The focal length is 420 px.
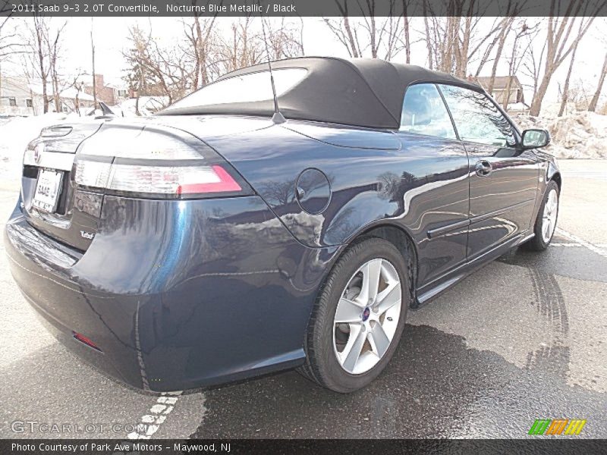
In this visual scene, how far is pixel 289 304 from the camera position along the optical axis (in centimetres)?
163

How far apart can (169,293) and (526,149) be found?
10.9 ft

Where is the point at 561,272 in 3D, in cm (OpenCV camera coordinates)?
(231, 40, 375)

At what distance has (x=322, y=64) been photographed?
2539mm

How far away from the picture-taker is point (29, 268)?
5.73 feet

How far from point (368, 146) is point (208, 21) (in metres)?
11.9

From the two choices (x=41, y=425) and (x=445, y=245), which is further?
(x=445, y=245)

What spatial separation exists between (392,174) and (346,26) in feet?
44.1

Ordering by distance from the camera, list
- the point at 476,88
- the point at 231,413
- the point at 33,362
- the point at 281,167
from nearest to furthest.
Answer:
1. the point at 281,167
2. the point at 231,413
3. the point at 33,362
4. the point at 476,88

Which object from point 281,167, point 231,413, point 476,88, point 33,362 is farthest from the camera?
point 476,88

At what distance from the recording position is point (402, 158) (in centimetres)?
216

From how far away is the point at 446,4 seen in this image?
13.6m

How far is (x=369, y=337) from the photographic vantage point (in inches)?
81.2

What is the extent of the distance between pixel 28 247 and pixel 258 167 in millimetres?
1111

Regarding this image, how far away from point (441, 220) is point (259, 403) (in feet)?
4.66

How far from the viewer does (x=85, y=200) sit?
1584 mm

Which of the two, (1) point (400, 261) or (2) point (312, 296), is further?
(1) point (400, 261)

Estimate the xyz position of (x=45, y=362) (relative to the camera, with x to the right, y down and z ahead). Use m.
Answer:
(-1.39, 0.73, 2.26)

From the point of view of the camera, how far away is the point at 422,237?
7.57 ft

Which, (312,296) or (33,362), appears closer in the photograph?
(312,296)

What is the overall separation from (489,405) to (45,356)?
7.65ft

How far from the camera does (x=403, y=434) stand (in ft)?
5.74

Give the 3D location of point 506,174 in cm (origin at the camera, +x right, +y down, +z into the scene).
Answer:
(153, -40, 316)
